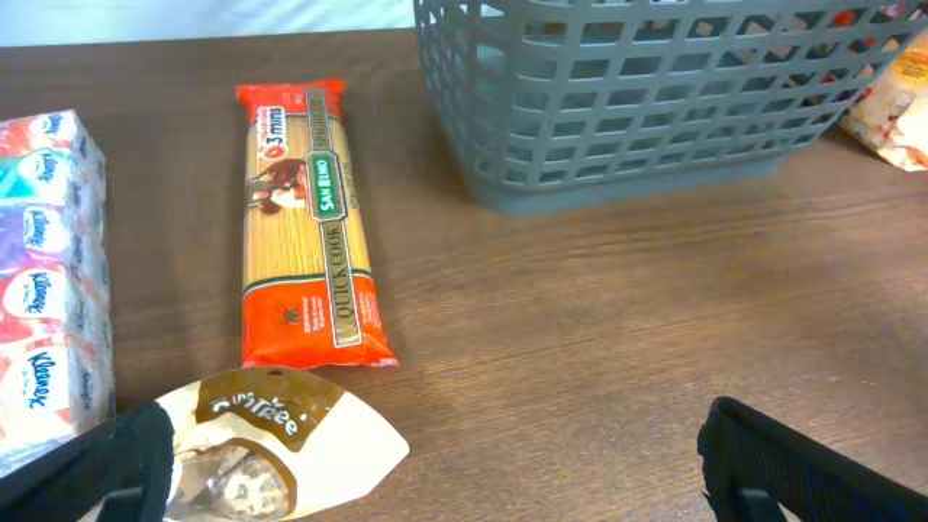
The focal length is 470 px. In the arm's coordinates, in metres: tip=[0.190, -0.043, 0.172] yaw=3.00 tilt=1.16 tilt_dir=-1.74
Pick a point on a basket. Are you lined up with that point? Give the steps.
Basket: pixel (614, 99)
Spot straight below the gripper: below the image
Offset right in the image ≈ 0.106 m
Offset up in the image ≈ 0.254 m
Image right, in the arm's axes = (cos(yaw), sin(yaw)) = (cos(3.00), sin(3.00)) = (-0.990, 0.141)
Image up, in the arm's axes = (-sin(yaw), cos(yaw)) = (-0.141, -0.990)
Move = offset right * image right + offset up * image up = 0.106 * (-0.990, 0.141) + 0.254 * (-0.141, -0.990) = (-0.141, -0.237) m
Target = tip + move = (0.190, -0.043) + (-0.141, -0.237) = (0.049, -0.280) m
Length of the move = sqrt((-0.141)^2 + (-0.237)^2) = 0.276 m
Lined up (within 0.02 m)? 0.276 >= 0.02, so no
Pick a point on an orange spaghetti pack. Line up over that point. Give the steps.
Orange spaghetti pack: pixel (311, 313)
Spot straight below the gripper: below the image
Offset right in the image ≈ -0.081 m
Offset up in the image ≈ 0.126 m
Image right, in the arm's axes = (cos(yaw), sin(yaw)) = (cos(3.00), sin(3.00)) = (-0.990, 0.141)
Image up, in the arm's axes = (-sin(yaw), cos(yaw)) = (-0.141, -0.990)
Move = offset right * image right + offset up * image up = -0.081 * (-0.990, 0.141) + 0.126 * (-0.141, -0.990) = (0.062, -0.136) m
Target = tip + move = (0.190, -0.043) + (0.062, -0.136) = (0.252, -0.179) m
Length of the move = sqrt(0.062^2 + (-0.136)^2) = 0.149 m
Lined up before the move (within 0.02 m)? 0.149 >= 0.02, so no
